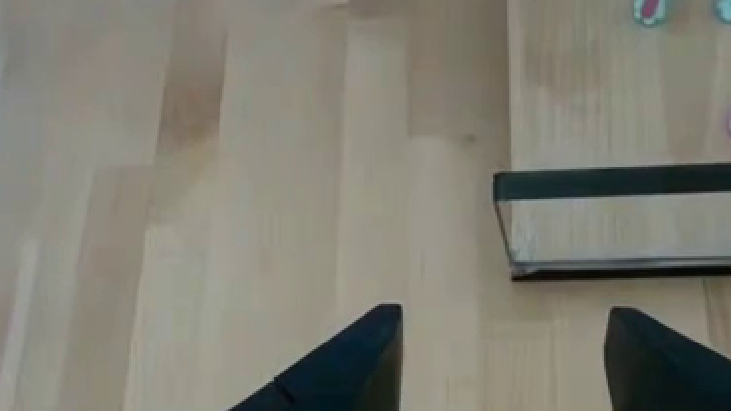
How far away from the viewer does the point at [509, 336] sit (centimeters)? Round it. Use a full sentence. From the viewpoint of this photo, the point at [509, 336] is 39cm away.
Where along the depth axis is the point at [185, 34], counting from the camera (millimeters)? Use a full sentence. The distance from the camera to the point at [185, 34] is 528mm.
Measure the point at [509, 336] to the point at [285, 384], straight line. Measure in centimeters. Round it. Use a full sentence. The segment joining the point at [509, 336] and the point at [285, 384] has a length of 34cm.
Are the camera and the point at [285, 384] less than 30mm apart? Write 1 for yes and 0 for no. 0
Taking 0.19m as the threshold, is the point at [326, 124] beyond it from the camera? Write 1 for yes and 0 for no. 1
